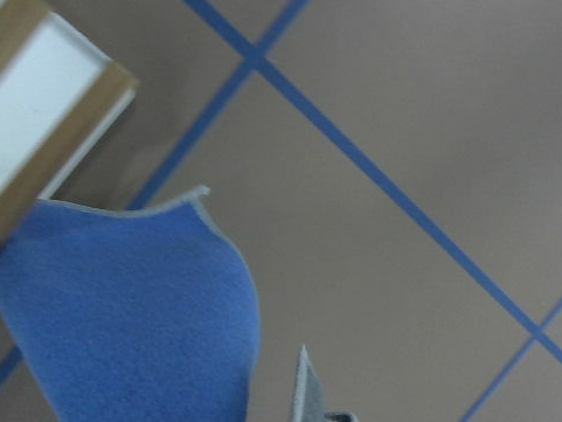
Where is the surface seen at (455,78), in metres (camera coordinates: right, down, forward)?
(0.132, -0.101, 0.420)

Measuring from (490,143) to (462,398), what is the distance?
256 mm

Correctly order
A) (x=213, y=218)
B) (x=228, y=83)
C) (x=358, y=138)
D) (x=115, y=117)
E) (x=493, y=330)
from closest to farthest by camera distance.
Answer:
(x=115, y=117)
(x=228, y=83)
(x=213, y=218)
(x=358, y=138)
(x=493, y=330)

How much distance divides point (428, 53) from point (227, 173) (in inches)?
6.83

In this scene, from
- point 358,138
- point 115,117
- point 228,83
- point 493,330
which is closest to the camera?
point 115,117

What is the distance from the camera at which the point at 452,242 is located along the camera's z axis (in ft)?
1.559

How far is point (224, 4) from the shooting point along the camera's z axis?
0.333m

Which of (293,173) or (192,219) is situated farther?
(293,173)

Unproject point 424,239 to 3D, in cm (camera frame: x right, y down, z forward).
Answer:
(11.9, 2.3, 46.1)

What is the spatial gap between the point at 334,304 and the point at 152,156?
0.196 m

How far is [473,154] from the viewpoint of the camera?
17.76 inches

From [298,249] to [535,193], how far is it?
22.8 centimetres

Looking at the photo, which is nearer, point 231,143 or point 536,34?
point 231,143

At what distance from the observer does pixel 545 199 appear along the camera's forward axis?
499 millimetres

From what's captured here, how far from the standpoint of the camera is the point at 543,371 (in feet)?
1.913

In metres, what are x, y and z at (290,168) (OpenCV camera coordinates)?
(0.007, -0.030, 0.390)

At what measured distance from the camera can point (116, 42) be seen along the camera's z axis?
31.6cm

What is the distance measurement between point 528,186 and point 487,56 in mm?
128

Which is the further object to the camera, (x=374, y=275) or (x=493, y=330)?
(x=493, y=330)

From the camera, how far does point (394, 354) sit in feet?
1.616

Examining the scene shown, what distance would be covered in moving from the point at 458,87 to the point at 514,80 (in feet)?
0.177

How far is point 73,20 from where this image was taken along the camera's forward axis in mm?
302

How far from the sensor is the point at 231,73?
13.78 inches
